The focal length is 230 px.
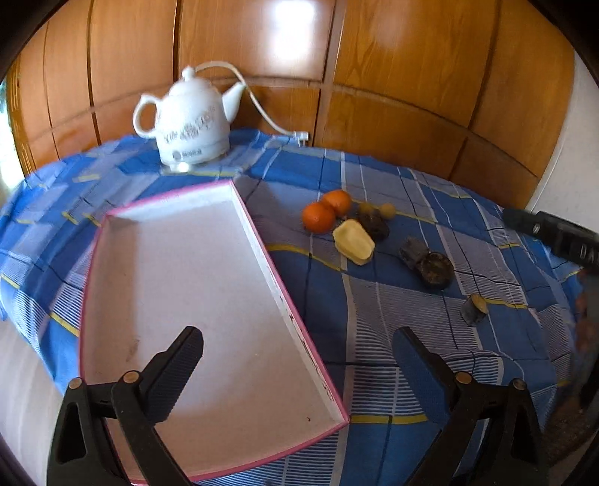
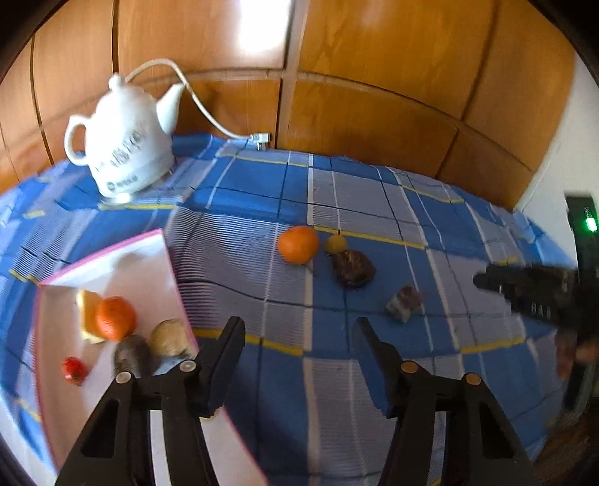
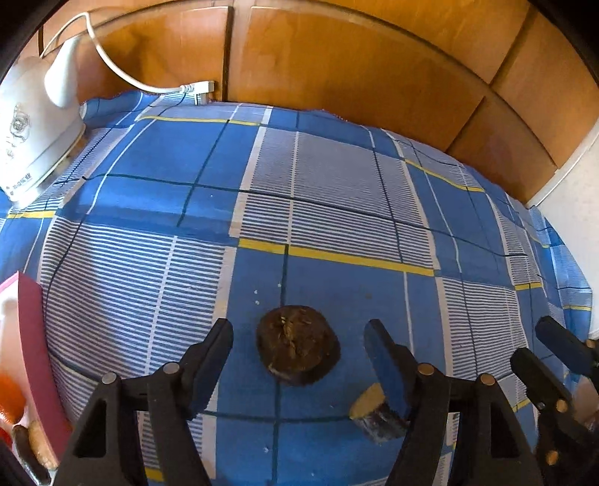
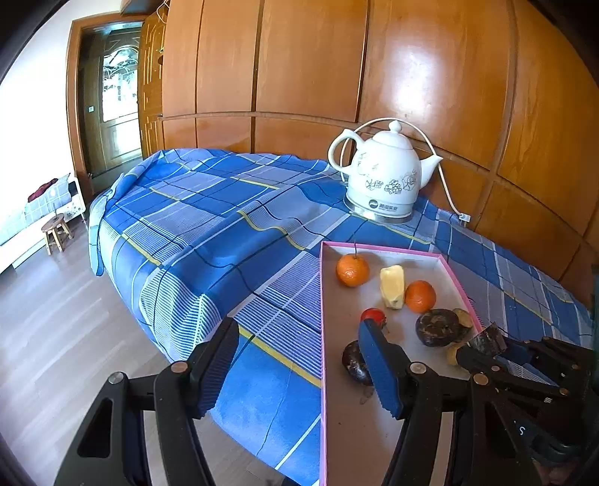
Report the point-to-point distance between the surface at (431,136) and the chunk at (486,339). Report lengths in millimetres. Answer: The real-world distance between the surface at (431,136) and the chunk at (486,339) is approximately 517 mm.
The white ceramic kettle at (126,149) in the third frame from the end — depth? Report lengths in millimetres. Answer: The depth at the white ceramic kettle at (126,149) in the third frame from the end is 222 mm.
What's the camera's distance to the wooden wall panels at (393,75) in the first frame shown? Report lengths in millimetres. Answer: The wooden wall panels at (393,75) in the first frame shown appears at a camera distance of 354 mm.
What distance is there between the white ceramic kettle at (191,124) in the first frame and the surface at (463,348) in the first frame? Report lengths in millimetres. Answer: The surface at (463,348) in the first frame lies at a distance from the white ceramic kettle at (191,124) in the first frame of about 504 mm.
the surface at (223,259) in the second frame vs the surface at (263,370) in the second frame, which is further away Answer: Out of the surface at (223,259) in the second frame and the surface at (263,370) in the second frame, the one further from the camera is the surface at (223,259) in the second frame.
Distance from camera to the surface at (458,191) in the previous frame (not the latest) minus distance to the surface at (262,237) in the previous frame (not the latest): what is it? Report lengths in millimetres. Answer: The difference in camera distance, the surface at (458,191) in the previous frame (not the latest) minus the surface at (262,237) in the previous frame (not the latest), is 101 mm.
